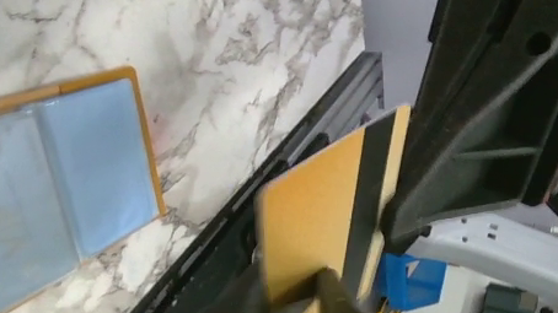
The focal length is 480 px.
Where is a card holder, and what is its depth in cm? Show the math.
Pixel: (46, 176)
Opposite edges: (0, 100), (46, 285)
Apparent size = √((46 - 0)² + (285 - 100)²) = 191 px
Physical size ≈ 9.8 cm
Depth = focal length · physical size / apparent size = 480 · 9.8 / 191 = 24.6 cm
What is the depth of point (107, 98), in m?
0.278
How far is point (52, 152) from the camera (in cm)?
25.1
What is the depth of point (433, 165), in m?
0.150
